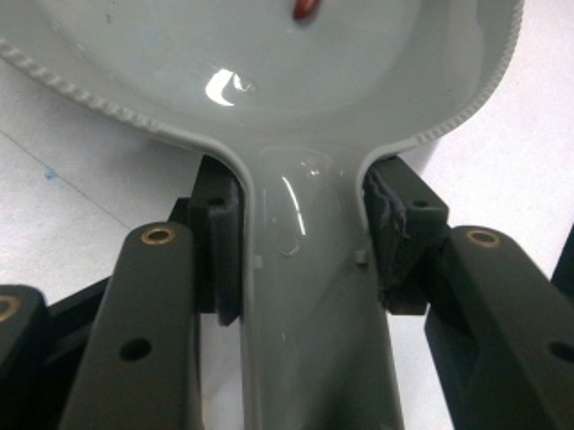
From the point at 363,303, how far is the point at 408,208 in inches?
0.90

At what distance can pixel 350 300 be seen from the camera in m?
0.085

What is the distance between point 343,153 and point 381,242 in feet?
0.088

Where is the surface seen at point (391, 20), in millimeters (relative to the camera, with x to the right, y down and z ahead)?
(36, -68, 136)

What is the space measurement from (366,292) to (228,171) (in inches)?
1.66

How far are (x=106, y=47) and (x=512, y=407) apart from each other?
0.113 m

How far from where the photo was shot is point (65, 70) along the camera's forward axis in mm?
79

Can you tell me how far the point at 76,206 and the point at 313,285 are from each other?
0.217 feet

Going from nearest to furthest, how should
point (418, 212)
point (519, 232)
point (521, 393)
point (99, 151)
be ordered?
point (521, 393), point (418, 212), point (99, 151), point (519, 232)

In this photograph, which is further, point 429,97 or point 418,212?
point 429,97

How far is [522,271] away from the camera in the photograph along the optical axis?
70 millimetres

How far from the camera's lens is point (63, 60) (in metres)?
0.086

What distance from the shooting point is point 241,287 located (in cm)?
8.7

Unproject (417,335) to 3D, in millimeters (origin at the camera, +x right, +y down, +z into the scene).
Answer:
(43, 40, 130)

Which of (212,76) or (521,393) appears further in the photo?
(212,76)

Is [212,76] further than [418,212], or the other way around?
[212,76]

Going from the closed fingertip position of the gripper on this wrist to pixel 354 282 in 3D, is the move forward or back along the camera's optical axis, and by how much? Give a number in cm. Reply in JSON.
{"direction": "back", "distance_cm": 2.1}

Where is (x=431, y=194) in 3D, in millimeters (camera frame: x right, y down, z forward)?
(31, -4, 84)

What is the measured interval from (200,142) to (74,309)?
0.138ft

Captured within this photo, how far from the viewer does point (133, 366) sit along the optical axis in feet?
0.163

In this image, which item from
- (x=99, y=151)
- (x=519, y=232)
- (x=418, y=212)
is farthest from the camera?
(x=519, y=232)

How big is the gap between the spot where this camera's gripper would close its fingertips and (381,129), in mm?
32

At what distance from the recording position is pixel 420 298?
87 mm

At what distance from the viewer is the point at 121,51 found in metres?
0.100

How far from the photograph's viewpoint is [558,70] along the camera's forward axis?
0.177 meters

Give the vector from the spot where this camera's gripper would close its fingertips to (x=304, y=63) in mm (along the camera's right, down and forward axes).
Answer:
(4, -42, 12)

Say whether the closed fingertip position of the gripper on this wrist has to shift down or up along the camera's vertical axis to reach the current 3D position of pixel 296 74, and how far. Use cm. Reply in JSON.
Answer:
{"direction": "up", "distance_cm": 3.8}
